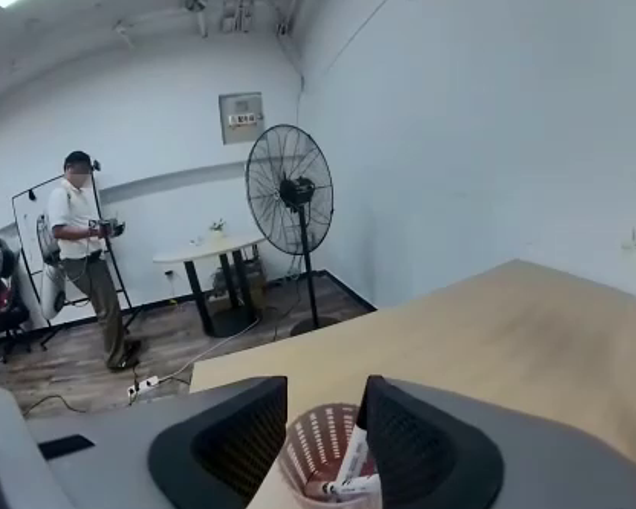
Question: does the white marker near (355, 451) sit further than 60 millimeters away from the lens
(1) No (2) Yes
Answer: (2) Yes

Question: Please tell me the depth of the spot at pixel (497, 294) as seen from the camera.
(1) 110 millimeters (2) 227 millimeters (3) 974 millimeters (4) 471 millimeters
Answer: (4) 471 millimeters

Question: How far into the scene is the spot at pixel (378, 303), counting from the camera?
(1) 1745 millimeters (2) 1157 millimeters
Answer: (1) 1745 millimeters

Question: In this picture, how far from the camera is the spot at pixel (323, 473)?
(1) 349 millimeters (2) 181 millimeters (3) 94 millimeters
Answer: (2) 181 millimeters

Question: Quick one: depth of the spot at pixel (485, 318)?
(1) 393 millimeters (2) 818 millimeters
Answer: (1) 393 millimeters

